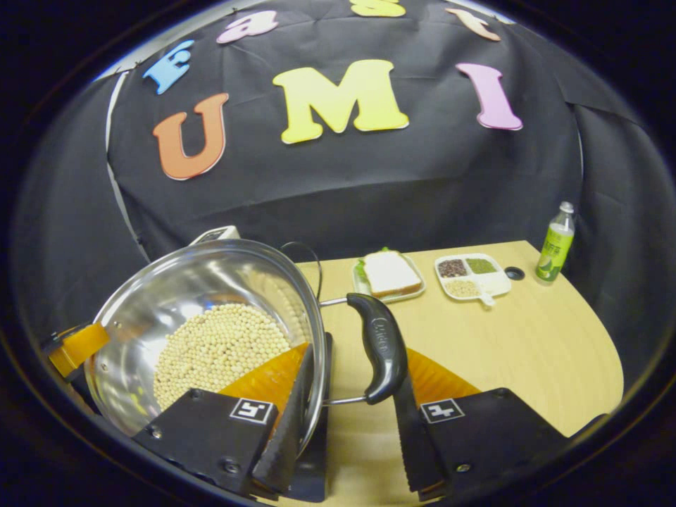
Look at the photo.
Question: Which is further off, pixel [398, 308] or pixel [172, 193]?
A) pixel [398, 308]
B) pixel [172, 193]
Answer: B) pixel [172, 193]

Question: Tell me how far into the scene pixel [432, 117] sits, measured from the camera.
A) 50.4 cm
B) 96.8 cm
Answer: A) 50.4 cm

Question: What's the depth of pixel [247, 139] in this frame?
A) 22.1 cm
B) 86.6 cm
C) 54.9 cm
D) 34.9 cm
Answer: C) 54.9 cm

